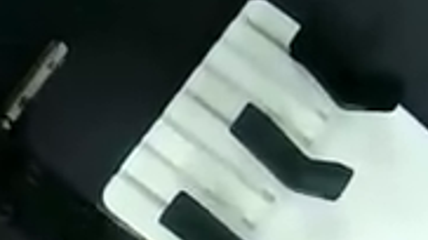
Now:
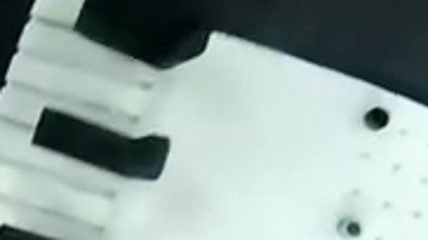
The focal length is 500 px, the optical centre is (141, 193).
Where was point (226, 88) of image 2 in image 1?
[387, 144]
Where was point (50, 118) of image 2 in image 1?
[252, 115]
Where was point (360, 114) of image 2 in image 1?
out of view
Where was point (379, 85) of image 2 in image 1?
out of view
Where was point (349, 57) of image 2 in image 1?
out of view
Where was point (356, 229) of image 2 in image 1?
out of view
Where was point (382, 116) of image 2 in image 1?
out of view
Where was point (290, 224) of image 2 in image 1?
out of view
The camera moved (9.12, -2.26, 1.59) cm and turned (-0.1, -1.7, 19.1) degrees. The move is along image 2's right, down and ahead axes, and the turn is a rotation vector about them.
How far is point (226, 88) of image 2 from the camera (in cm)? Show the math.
In image 1: (387, 144)
Lens distortion: too large to triangulate
Depth: about 25.2 cm
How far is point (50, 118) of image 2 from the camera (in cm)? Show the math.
In image 1: (252, 115)
Lens distortion: small
Corrected for the turn = (252, 115) rotated by (0.1, 1.7, -19.1) degrees = (235, 79)
Disparity in x = 235 - 50 = 185 px
Pixels from centre = 235 - 141 = 94 px
Depth = (focal length * move right - pixels from centre * move ahead) / disparity = (500 * 9.12 - 94 * 1.59) / 185 = (4560 - 149.46) / 185 = 4410.54 / 185 = 23.8 cm
